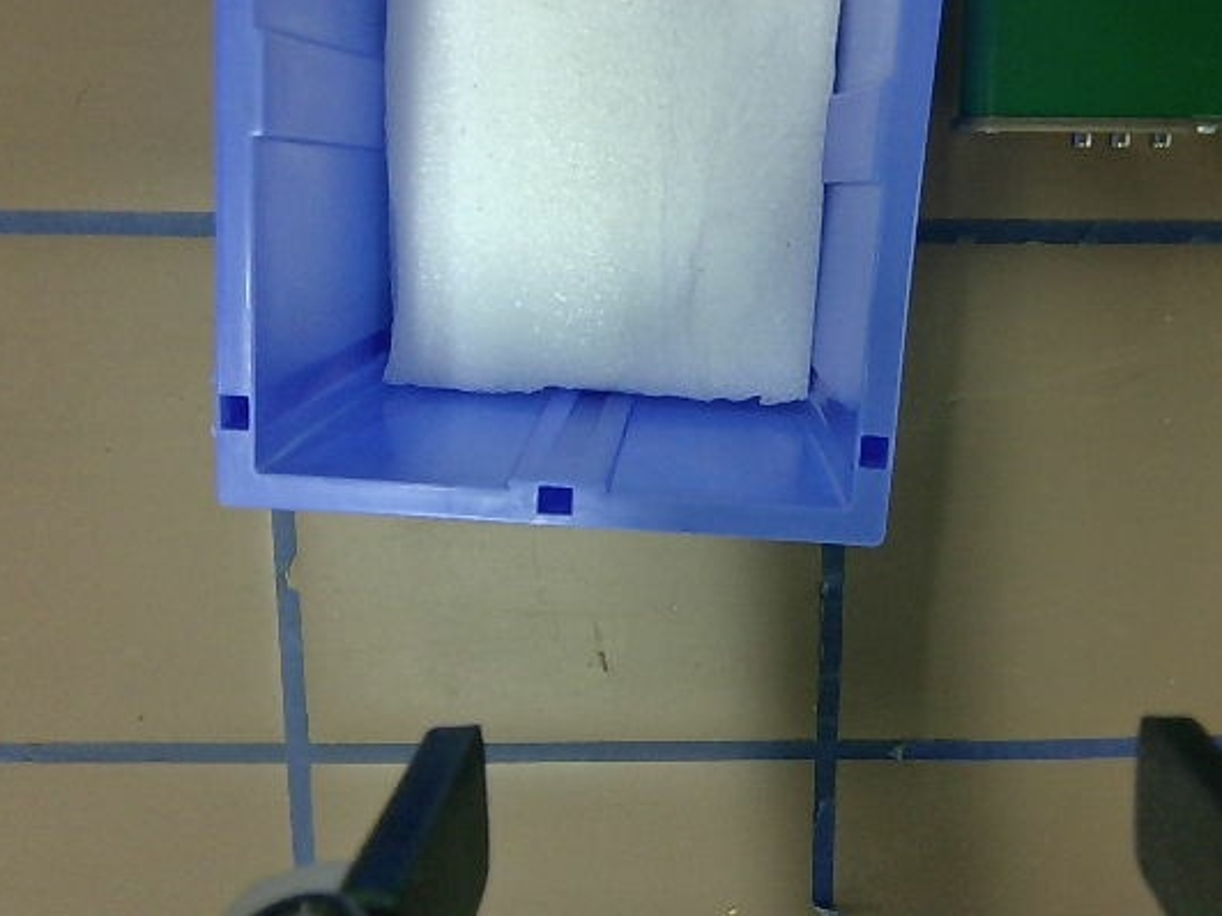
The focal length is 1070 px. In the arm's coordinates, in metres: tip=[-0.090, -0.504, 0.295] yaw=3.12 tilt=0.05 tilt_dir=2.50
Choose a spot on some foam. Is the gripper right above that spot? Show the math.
Foam: pixel (613, 8)
Going straight down, the gripper lands at: (735, 447)
Error right in the picture ≈ -0.039 m
Error up in the picture ≈ 0.155 m
Picture right, in the arm's axes = (cos(yaw), sin(yaw)) = (cos(3.12), sin(3.12)) = (-1.000, 0.022)
Picture up, in the arm's axes = (-sin(yaw), cos(yaw)) = (-0.022, -1.000)
Move = error right × picture right + error up × picture up = -0.039 × (-1.000, 0.022) + 0.155 × (-0.022, -1.000) = (0.036, -0.156) m
Goal = tip + move = (-0.090, -0.504) + (0.036, -0.156) = (-0.054, -0.660) m
Distance to move = √(0.036² + (-0.156)²) = 0.160 m
Lined up (within 0.02 m)? 0.160 ≥ 0.02, so no
